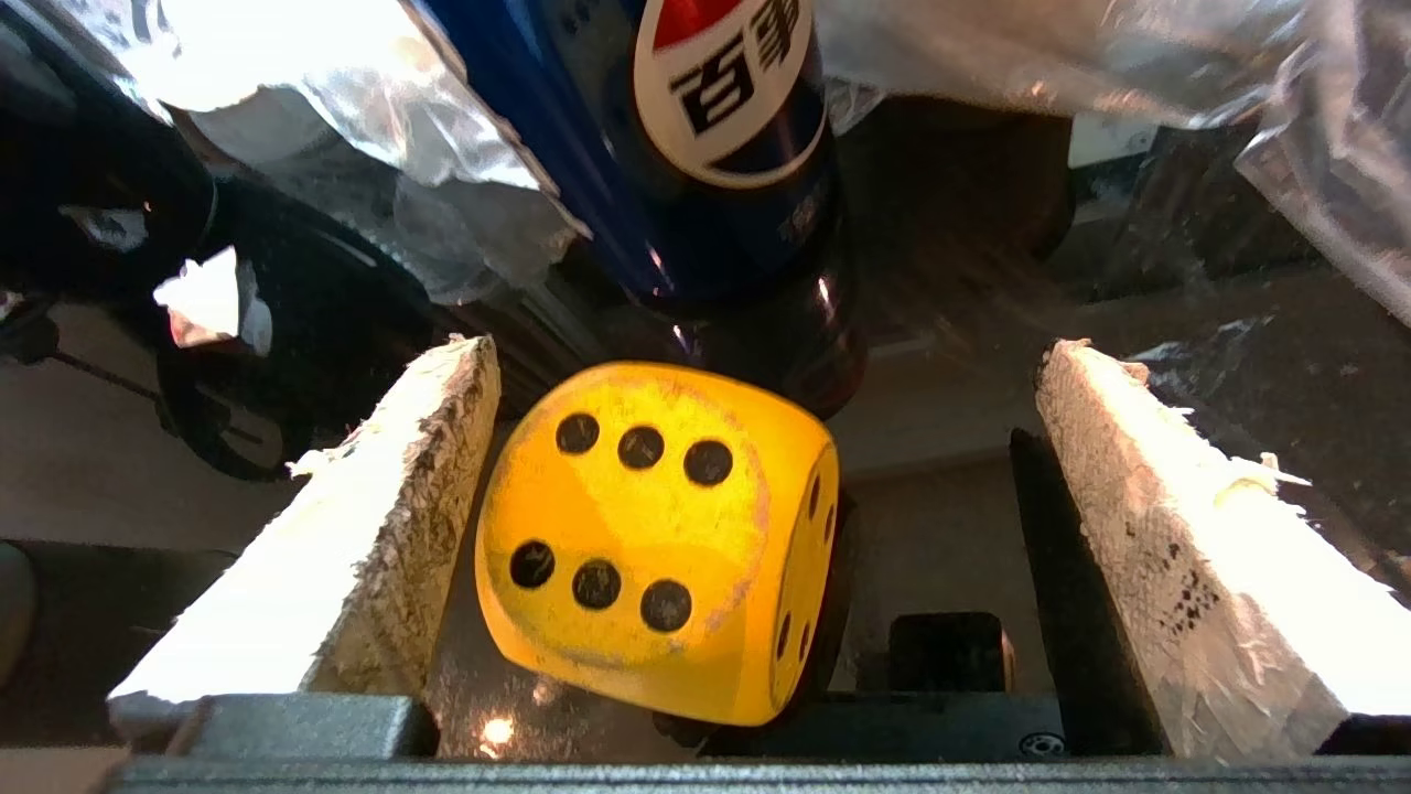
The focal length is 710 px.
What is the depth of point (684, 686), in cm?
9.5
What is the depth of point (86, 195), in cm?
20.1
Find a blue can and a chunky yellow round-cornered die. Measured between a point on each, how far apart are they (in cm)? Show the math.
Blue can: pixel (654, 95), depth ≈ 12.4 cm
Chunky yellow round-cornered die: pixel (654, 536), depth ≈ 9.7 cm
Offset in the image plane ≈ 7.3 cm
Depth offset = 12.4 - 9.7 = 2.7 cm
Distance = sqrt(offset in the image plane^2 + depth offset^2) = sqrt(7.3^2 + 2.7^2) = 7.8 cm
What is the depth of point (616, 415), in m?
0.105
